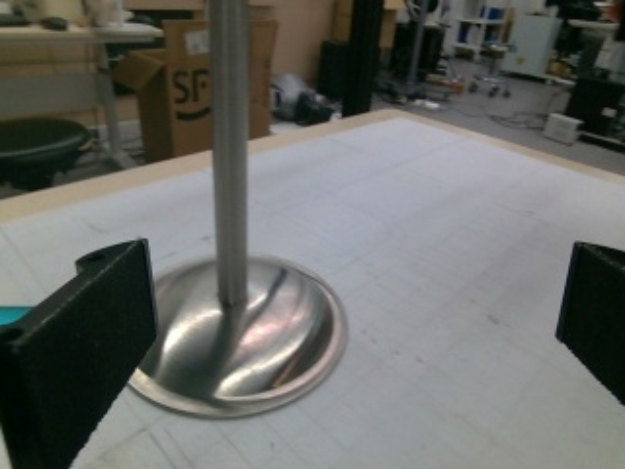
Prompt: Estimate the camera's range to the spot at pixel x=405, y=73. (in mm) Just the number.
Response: 3702

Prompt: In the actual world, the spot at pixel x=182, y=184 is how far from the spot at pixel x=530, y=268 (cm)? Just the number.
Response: 34.8

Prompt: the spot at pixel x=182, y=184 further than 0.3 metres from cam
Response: yes

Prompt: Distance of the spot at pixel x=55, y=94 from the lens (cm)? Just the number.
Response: 173.9

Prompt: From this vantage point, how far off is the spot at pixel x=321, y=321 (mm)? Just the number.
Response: 279

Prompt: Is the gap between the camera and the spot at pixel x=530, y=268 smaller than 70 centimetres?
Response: yes

